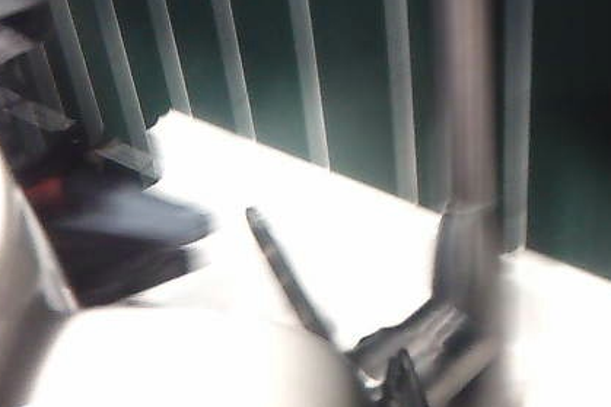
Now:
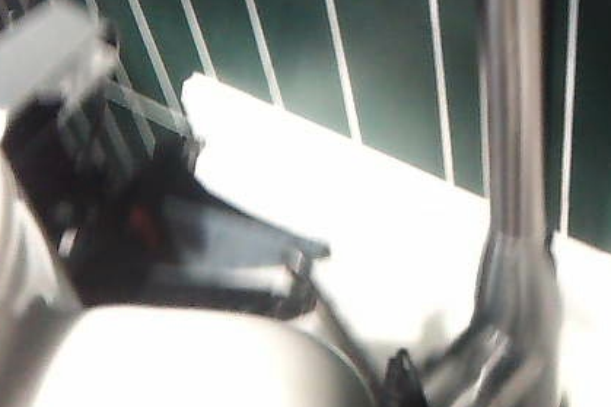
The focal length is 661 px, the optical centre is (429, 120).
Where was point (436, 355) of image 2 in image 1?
[393, 331]
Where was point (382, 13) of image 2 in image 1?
[353, 32]
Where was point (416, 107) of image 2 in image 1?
[382, 123]
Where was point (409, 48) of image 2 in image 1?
[376, 65]
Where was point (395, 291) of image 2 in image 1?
[356, 314]
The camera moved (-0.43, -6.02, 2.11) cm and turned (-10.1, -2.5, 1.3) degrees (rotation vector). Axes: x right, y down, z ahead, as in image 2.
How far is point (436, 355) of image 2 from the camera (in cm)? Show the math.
Match in image 1: (393, 331)
Lens distortion: small
With the camera's turn undone = (393, 331) rotated by (10.1, 2.5, -1.3) degrees = (426, 208)
Disparity in y = 208 - 355 = -147 px
Pixels from centre = 208 - 120 = 88 px
Depth = (focal length × move down - pixels from centre × move ahead) / disparity = (661 × (-6.02) - 88 × 2.11) / (-147) = (-3979.22 - 185.68) / (-147) = -4164.9 / (-147) = 28.3 cm
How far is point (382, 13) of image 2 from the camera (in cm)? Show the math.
Match in image 1: (353, 32)
Lens distortion: small
With the camera's turn undone = (353, 32) rotated by (10.1, 2.5, -1.3) degrees = (376, -89)
Disparity in y = -89 - 13 = -102 px
Pixels from centre = -89 - 120 = -209 px
Depth = (focal length × move down - pixels from centre × move ahead) / disparity = (661 × (-6.02) - (-209) × 2.11) / (-102) = (-3979.22 - (-440.99)) / (-102) = -3538.23 / (-102) = 34.7 cm
